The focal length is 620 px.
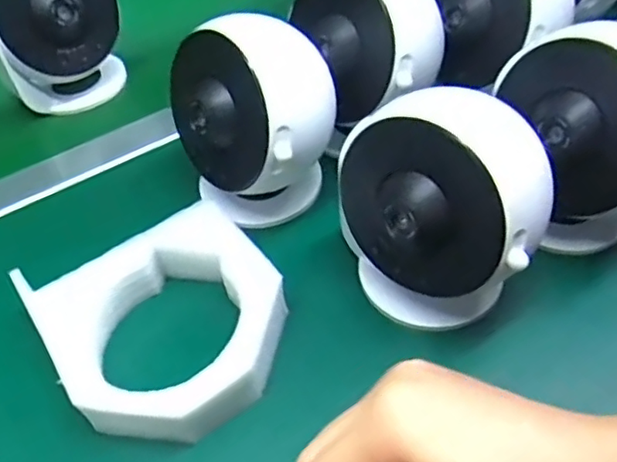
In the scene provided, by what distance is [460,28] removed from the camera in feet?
1.347

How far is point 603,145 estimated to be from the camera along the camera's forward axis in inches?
12.88

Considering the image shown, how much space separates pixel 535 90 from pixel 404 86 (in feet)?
0.251

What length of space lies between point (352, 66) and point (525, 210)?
0.522ft

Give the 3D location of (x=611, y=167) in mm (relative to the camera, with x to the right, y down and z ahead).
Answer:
(162, -34, 330)

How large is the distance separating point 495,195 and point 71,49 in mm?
372

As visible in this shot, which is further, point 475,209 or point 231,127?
point 231,127

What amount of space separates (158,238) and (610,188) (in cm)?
25.8

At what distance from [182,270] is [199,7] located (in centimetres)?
66.8

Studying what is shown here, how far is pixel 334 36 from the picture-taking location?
0.396m

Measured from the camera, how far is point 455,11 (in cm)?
41.3

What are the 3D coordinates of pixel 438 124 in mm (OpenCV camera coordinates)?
(60, -49, 284)

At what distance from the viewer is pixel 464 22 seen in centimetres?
40.9

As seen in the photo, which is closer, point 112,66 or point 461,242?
point 461,242

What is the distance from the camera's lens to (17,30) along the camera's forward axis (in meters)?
0.465

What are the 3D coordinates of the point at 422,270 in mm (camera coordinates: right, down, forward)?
(59, 20, 321)

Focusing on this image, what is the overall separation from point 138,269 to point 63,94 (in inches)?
10.34

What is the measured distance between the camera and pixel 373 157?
1.030 ft

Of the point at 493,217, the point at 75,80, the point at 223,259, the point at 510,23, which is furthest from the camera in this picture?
the point at 75,80

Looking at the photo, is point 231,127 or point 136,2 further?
point 136,2

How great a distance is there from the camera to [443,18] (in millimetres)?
411

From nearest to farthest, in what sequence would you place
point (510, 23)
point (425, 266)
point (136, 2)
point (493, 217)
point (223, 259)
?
point (493, 217) → point (425, 266) → point (223, 259) → point (510, 23) → point (136, 2)

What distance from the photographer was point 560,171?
0.355 metres
